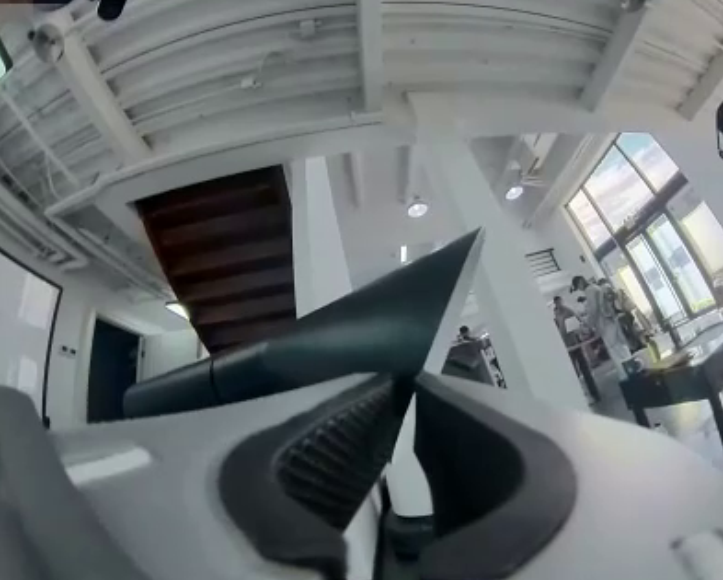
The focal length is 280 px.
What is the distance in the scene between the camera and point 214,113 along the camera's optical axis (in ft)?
5.030

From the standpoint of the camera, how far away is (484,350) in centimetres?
141.6

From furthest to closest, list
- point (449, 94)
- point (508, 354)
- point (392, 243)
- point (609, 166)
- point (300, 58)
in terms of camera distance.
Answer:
point (392, 243)
point (609, 166)
point (449, 94)
point (300, 58)
point (508, 354)

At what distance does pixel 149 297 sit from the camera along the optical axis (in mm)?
3206

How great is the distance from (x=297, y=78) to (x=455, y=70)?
1.070 meters

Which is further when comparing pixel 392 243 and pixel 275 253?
pixel 392 243

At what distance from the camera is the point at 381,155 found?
5276mm

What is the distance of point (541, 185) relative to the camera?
601.5cm

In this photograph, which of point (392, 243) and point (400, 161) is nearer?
point (400, 161)

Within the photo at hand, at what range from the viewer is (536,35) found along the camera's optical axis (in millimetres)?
1135

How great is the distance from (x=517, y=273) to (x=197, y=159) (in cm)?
196.8

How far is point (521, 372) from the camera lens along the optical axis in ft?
3.104

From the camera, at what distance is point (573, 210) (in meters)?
6.384

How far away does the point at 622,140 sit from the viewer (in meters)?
3.947

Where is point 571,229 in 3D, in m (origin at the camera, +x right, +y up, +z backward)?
(5.887, 1.532, -6.324)

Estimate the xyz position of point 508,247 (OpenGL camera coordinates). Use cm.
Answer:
(64.4, 17.1, -109.7)

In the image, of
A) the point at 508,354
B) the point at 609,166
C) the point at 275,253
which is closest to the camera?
the point at 508,354

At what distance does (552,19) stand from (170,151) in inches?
107.92

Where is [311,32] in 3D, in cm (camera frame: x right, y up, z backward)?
(-33.3, 138.9, -113.6)

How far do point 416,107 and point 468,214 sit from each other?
916 mm

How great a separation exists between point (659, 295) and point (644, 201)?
2.215 m

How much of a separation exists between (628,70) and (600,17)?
0.763 m

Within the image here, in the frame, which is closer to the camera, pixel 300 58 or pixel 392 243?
pixel 300 58
